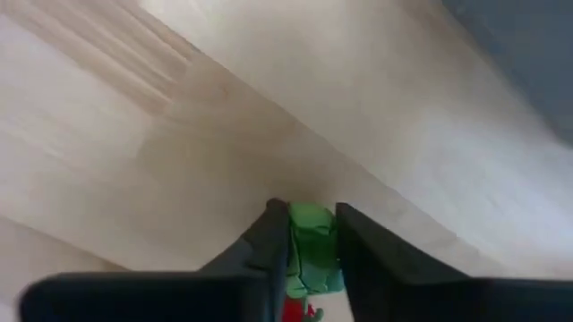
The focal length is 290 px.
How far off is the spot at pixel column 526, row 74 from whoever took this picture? ~9.6cm
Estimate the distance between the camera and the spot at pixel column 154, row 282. ~3.5cm
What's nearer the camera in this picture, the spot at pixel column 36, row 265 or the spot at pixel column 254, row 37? the spot at pixel column 254, row 37
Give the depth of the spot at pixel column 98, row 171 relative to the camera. ~10.3cm
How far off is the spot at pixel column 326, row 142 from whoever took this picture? ~10.3cm
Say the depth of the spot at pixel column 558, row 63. ~9.4cm
